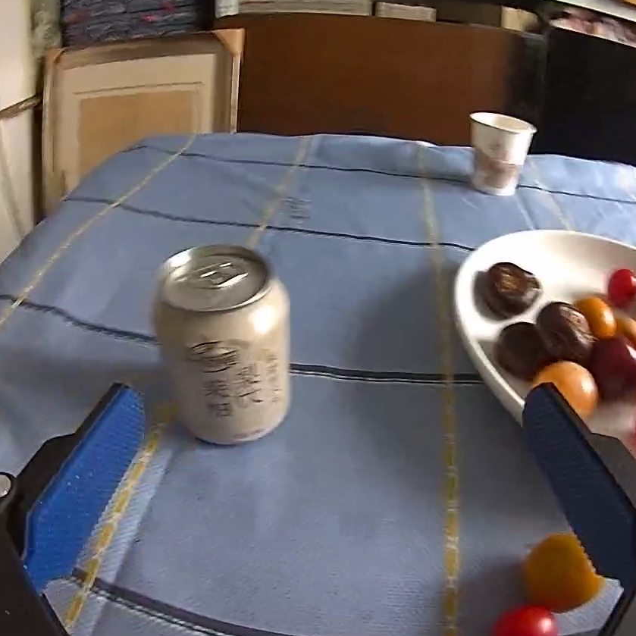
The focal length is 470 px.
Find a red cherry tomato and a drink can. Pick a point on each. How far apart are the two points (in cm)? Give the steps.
Red cherry tomato: at (526, 634), depth ≈ 12.5 cm
Drink can: at (218, 302), depth ≈ 19.2 cm
Difference across the image ≈ 17.7 cm
Depth difference = 19.2 − 12.5 = 6.7 cm
Straight-line distance = √(difference across the image² + depth difference²) = √(17.7² + 6.7²) = 18.9 cm
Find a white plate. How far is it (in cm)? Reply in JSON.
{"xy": [572, 264], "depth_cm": 36.1}
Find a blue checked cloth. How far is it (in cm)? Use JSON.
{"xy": [252, 593], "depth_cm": 16.0}
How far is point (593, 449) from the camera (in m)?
0.078
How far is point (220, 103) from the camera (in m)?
1.235
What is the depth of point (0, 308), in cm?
29.1
